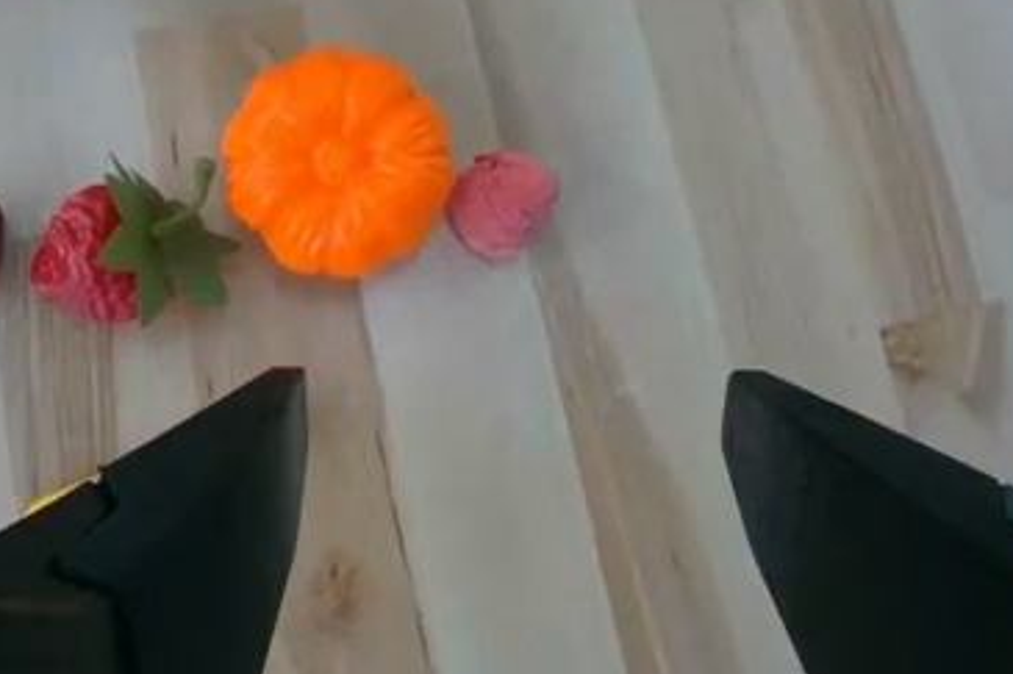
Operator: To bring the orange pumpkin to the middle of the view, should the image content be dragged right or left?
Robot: right
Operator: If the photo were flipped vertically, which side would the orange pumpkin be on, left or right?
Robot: left
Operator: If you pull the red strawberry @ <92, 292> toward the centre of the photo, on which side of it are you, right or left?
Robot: right
